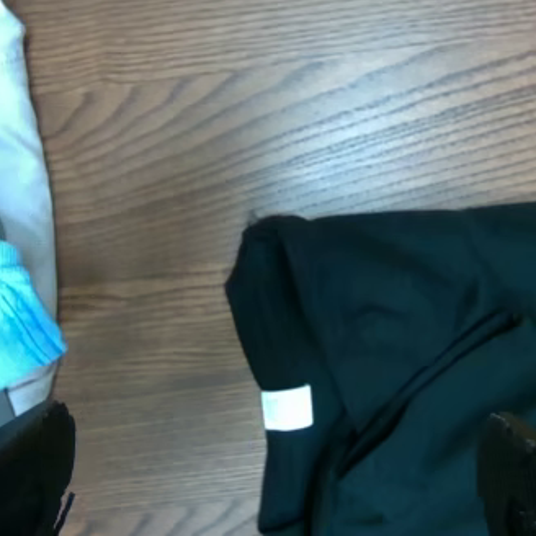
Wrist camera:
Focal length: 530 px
the white tag at pixel <286, 404> lateral offset relative to the gripper: right by 0.5 centimetres
gripper advance needed to reach the white tag at pixel <286, 404>: 19.0 centimetres
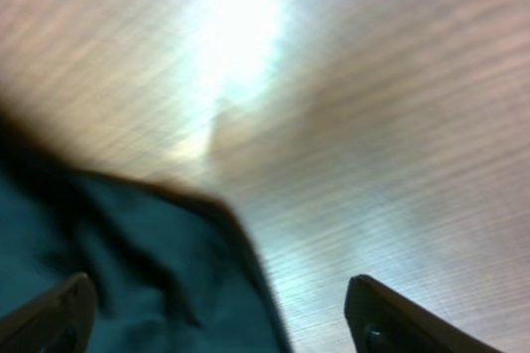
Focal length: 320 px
the dark fabric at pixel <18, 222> lateral offset relative to the gripper: left by 12.8 centimetres
gripper advance needed to reach the dark fabric: 9.8 centimetres
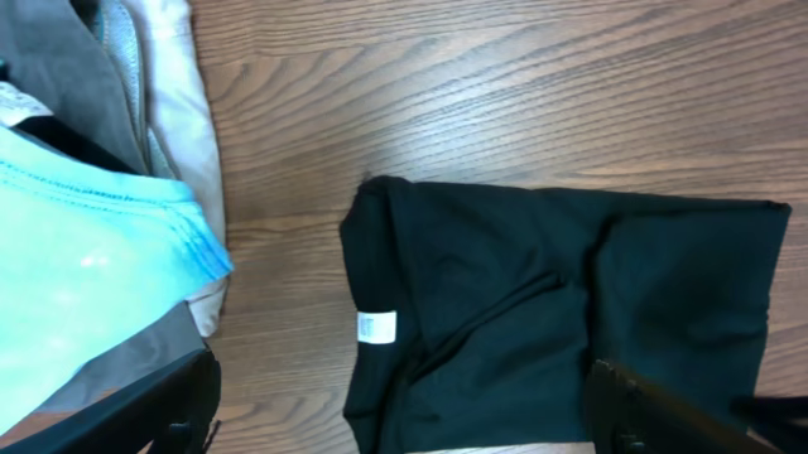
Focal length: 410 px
the white tag at pixel <374, 323> lateral offset relative to the gripper: left by 2.5 centimetres
gripper advance needed to reach the white tag at pixel <374, 323>: 20.2 centimetres
